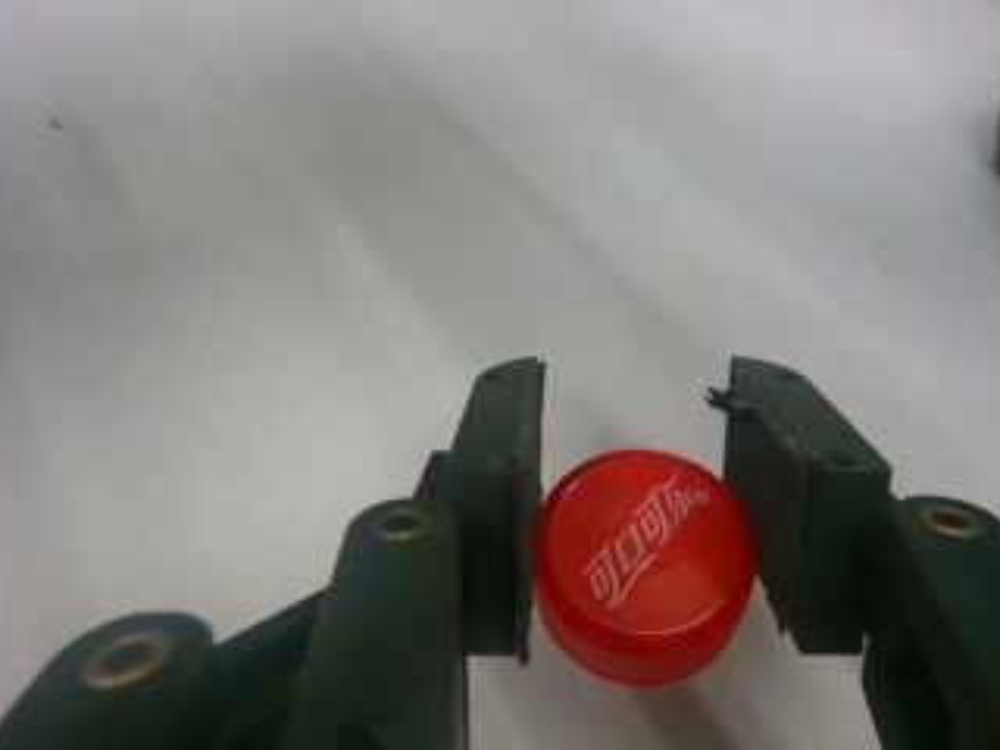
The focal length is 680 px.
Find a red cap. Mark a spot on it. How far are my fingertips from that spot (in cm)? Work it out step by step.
Where the fingertips would meet: pixel (627, 414), depth ≈ 11.2 cm
Red cap: pixel (642, 567), depth ≈ 7.2 cm
Ahead = object depth - fingertip depth = 7.2 - 11.2 = -4.0 cm
Right of the fingertips ≈ -0.2 cm
Down from the fingertips ≈ 1.4 cm
Distance = sqrt(ahead^2 + right^2 + down^2) = sqrt((-4.0)^2 + (-0.2)^2 + 1.4^2) = 4.2 cm
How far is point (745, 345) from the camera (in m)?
0.14
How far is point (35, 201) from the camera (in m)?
0.18
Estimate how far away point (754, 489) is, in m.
0.08
